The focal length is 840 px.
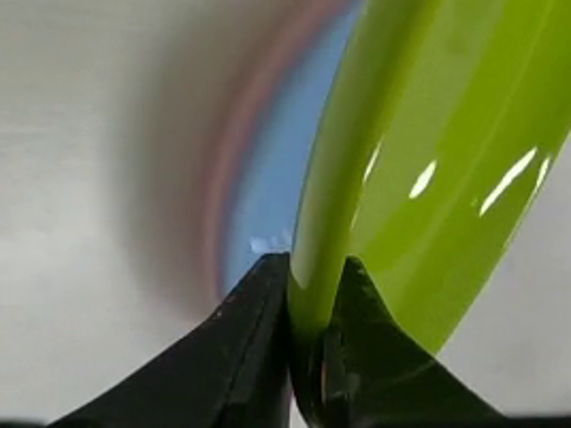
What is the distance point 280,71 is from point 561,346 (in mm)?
398

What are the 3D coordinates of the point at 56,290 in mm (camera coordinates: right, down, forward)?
(-77, 25, 286)

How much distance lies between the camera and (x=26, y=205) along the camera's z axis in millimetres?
264

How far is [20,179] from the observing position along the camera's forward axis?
25.9 cm

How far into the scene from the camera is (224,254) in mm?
304

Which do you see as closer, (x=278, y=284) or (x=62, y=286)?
(x=278, y=284)

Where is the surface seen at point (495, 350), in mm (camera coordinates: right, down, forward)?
(137, 88, 538)

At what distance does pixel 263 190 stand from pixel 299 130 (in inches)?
1.03

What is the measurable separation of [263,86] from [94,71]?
6.9cm

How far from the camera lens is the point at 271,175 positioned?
0.306 m

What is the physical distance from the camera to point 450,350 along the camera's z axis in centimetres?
49.5

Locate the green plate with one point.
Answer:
(501,62)

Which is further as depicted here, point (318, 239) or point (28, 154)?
point (28, 154)

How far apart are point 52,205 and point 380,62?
192mm

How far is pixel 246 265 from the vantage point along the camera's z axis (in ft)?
1.028

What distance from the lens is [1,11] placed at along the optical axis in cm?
23.2

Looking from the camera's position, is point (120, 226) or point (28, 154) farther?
point (120, 226)

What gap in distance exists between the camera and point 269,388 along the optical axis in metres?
0.102
